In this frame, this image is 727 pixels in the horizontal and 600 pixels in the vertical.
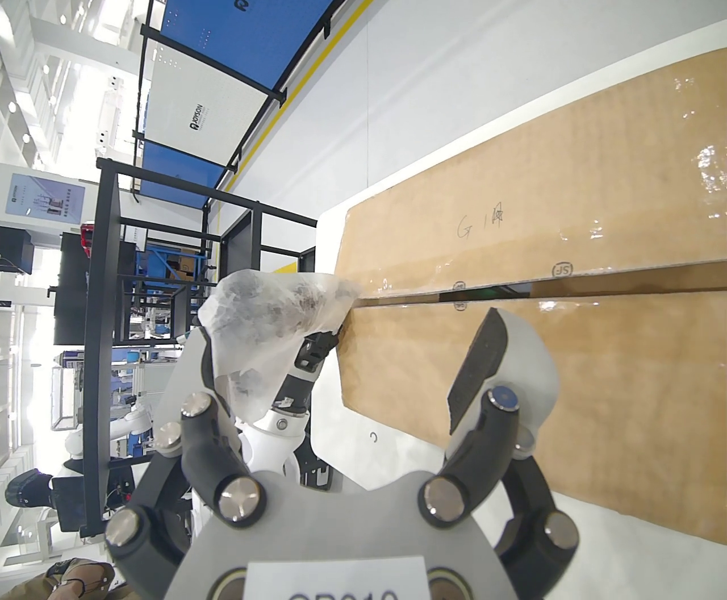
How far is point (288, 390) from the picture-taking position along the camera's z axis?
0.30 metres

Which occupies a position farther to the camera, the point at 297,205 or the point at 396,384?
the point at 297,205

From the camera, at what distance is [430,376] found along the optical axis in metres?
0.23

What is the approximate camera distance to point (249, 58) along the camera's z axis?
205.0 centimetres

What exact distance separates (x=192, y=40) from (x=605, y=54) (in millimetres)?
2630

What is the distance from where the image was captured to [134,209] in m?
3.66

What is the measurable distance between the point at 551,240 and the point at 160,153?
415.6cm

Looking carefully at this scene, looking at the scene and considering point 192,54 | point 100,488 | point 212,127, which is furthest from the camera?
point 212,127

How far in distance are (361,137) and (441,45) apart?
586 mm

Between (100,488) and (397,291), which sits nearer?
(397,291)

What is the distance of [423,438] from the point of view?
233 millimetres

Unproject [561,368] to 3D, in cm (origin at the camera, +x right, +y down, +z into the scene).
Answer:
(12.1, 3.2, 15.3)

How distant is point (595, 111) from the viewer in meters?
0.14

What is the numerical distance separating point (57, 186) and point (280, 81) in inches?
122.07

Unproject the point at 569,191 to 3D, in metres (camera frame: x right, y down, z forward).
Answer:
(0.126, -0.069, 0.147)

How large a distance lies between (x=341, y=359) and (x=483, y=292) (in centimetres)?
18.0

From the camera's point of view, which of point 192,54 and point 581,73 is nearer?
point 581,73

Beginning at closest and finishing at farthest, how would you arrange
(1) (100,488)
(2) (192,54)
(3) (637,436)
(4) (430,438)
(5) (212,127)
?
(3) (637,436) < (4) (430,438) < (1) (100,488) < (2) (192,54) < (5) (212,127)

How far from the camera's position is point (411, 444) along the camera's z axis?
45.1 cm

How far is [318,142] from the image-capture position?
191.3 centimetres

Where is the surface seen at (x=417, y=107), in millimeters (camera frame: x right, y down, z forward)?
(322, -975, 1237)

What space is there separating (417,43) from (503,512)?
1842 mm

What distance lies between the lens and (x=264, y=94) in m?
2.39
